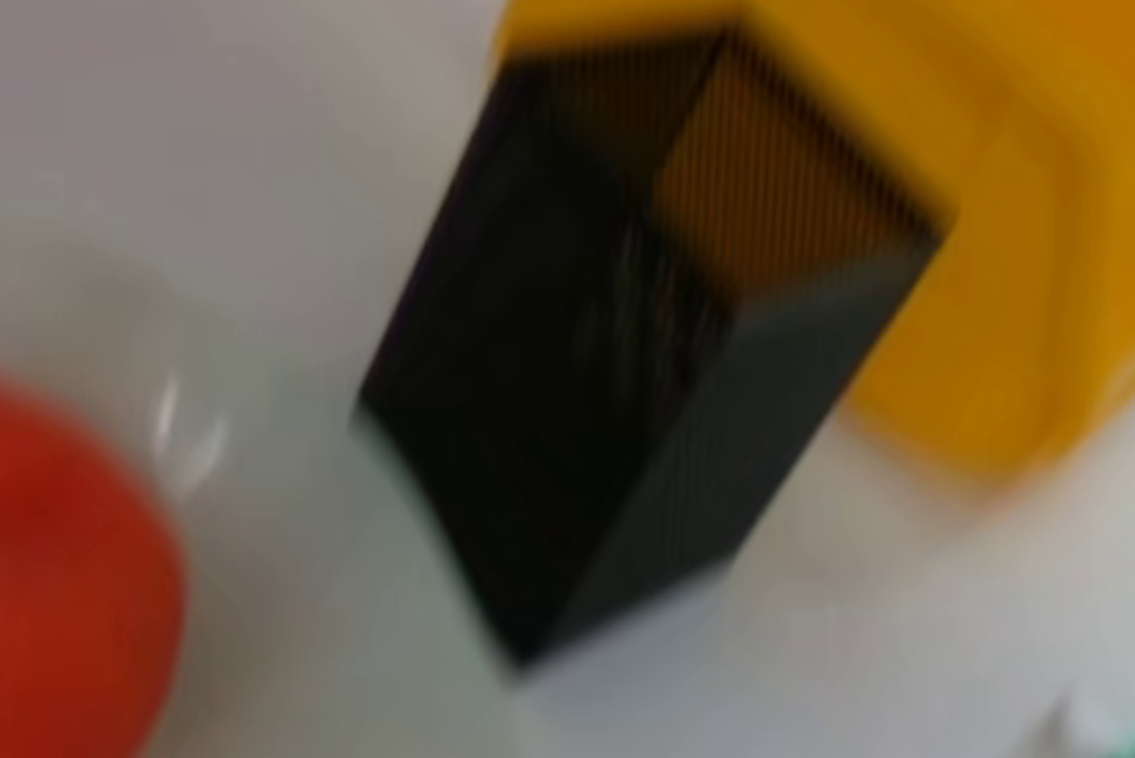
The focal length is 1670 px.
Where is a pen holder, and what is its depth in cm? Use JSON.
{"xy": [659, 323], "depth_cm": 30.5}
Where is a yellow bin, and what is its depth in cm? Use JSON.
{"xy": [1017, 103], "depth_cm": 39.4}
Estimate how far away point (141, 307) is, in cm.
34.3
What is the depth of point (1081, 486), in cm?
48.9
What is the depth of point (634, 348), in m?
0.311
